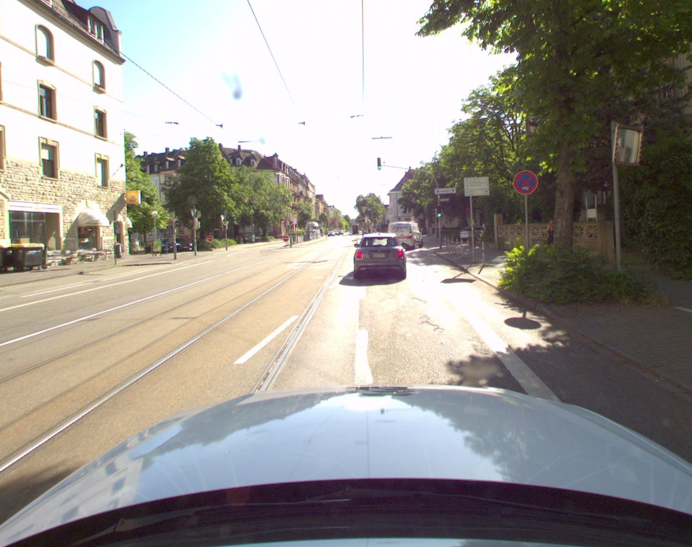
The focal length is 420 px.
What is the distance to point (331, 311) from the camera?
7.67 metres

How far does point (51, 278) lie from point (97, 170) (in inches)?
548

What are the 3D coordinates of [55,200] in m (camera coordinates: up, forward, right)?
(4.46, 25.80, -17.24)

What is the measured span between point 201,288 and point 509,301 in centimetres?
822

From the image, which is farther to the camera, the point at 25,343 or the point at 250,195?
the point at 250,195

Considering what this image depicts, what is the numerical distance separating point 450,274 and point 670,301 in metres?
6.93

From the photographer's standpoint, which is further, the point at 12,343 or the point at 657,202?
the point at 657,202

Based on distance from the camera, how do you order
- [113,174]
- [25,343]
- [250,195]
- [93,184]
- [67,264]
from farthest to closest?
1. [250,195]
2. [113,174]
3. [93,184]
4. [67,264]
5. [25,343]

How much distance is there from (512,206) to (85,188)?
90.0 ft

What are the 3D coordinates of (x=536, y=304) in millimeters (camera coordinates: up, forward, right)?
(-588, 7946, 3745)

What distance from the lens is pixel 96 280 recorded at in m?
18.1

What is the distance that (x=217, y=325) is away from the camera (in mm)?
7064

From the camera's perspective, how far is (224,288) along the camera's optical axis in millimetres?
11671

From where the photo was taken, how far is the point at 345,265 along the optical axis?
17.5 metres

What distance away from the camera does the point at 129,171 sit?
38466 mm

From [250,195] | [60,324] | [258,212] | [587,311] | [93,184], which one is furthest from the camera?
[258,212]

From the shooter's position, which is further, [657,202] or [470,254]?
[470,254]

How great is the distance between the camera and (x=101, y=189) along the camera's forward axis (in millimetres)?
30008

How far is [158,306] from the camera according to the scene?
935cm

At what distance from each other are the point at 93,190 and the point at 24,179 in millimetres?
5808

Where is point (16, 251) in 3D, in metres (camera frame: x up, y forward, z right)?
(1.16, 21.35, -15.88)

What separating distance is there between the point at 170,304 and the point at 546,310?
7.80 m

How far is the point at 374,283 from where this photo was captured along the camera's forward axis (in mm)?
11601
